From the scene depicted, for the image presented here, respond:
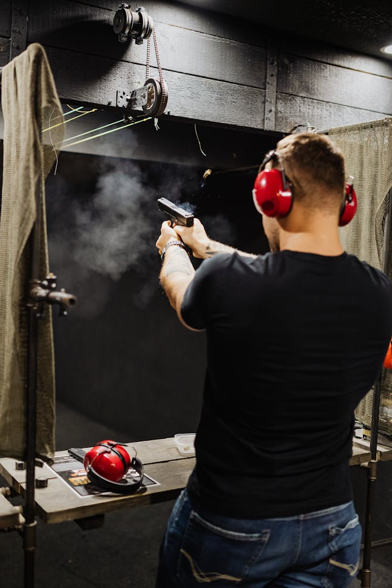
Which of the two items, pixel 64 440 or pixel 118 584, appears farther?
pixel 64 440

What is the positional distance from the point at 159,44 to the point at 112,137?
188 centimetres

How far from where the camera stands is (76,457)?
2624mm

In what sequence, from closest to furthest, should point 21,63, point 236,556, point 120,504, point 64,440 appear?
point 236,556 → point 21,63 → point 120,504 → point 64,440

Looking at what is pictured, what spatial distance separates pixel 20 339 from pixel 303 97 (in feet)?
8.31

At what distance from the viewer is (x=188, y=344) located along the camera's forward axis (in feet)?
18.9

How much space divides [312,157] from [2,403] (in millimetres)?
1205

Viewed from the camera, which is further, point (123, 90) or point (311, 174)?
point (123, 90)

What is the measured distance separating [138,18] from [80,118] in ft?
6.75

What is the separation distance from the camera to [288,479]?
4.97 ft

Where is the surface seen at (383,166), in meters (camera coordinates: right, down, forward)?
(0.92, -0.62, 2.91)

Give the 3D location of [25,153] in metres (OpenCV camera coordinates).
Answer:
(-0.52, -0.43, 1.80)

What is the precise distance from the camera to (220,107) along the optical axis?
129 inches

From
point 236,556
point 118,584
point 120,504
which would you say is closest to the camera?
point 236,556

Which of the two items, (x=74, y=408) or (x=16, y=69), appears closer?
(x=16, y=69)

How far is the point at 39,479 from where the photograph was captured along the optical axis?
2.28 metres

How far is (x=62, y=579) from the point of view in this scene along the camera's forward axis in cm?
368

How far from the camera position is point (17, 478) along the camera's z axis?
2.28 m

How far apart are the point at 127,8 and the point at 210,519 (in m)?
2.33

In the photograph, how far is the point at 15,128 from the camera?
1898 mm

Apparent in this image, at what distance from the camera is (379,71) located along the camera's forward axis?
3.87 m

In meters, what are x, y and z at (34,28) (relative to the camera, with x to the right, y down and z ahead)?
(-0.73, -1.21, 2.68)

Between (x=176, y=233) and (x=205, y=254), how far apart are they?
0.16 meters
